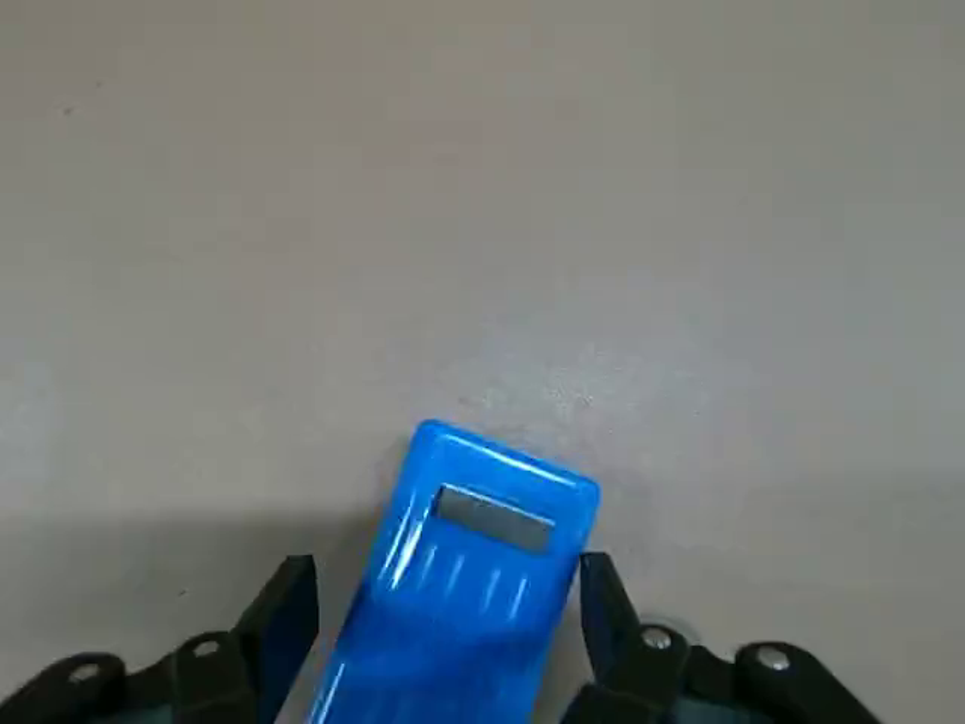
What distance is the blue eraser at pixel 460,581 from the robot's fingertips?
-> 1.2 centimetres
